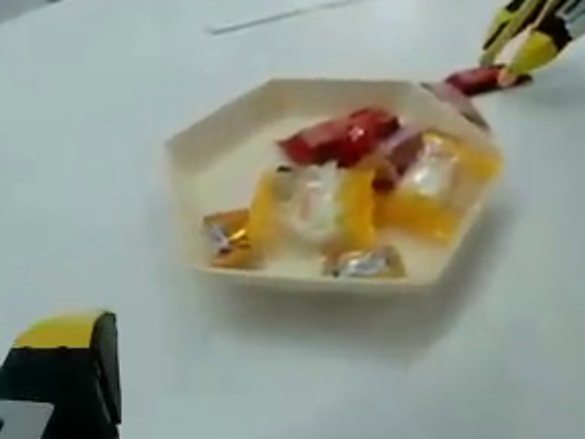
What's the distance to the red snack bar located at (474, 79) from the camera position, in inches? About 14.0 inches.
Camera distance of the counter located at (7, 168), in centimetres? About 33.8 centimetres.
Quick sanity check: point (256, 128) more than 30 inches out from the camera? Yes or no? No.
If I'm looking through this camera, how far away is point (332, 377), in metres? About 0.189 metres.
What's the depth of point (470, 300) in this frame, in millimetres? About 208 millimetres.
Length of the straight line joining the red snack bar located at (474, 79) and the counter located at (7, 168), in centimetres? About 45.1 centimetres.
